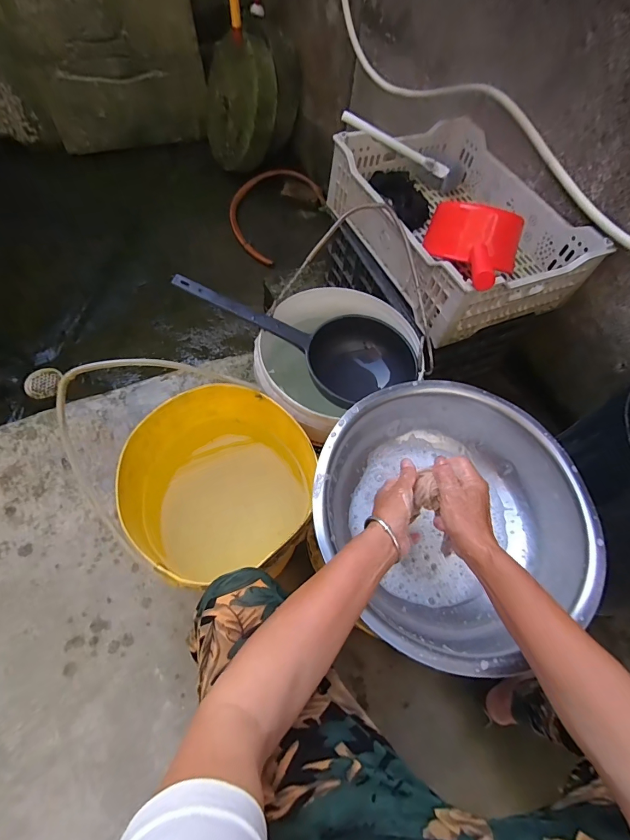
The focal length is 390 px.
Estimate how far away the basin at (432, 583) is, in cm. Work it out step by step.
Edges: (463, 383), (463, 677)
Actual size: about 40.3 cm
Size in pixels = 677 - 383 = 294 px
Distance from the camera = focal length * actual size / size in pixels = 390 * 40.3 / 294 = 53.5 cm
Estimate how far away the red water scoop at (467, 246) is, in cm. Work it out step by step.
Edges: (423, 237), (515, 259)
Actual size: about 17.7 cm
Size in pixels = sqrt((515 - 423)^2 + (259 - 237)^2) = 95 px
Distance from the camera = focal length * actual size / size in pixels = 390 * 17.7 / 95 = 72.7 cm
